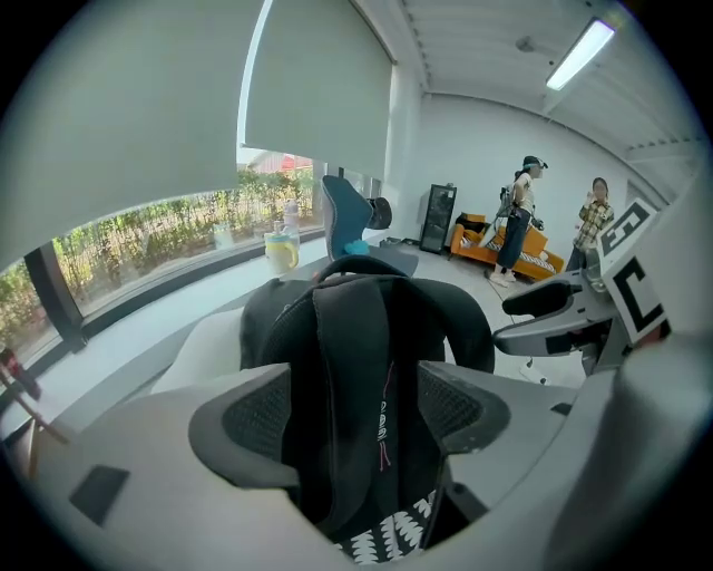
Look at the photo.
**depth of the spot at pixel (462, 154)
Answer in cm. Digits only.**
224.7

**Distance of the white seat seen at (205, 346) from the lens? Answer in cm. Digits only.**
38.4

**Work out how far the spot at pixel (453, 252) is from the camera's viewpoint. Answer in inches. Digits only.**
94.2

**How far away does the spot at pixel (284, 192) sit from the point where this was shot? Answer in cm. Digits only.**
102.3

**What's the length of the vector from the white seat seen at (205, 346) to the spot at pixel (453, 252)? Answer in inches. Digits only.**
113.3

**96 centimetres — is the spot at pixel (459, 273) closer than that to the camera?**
No.

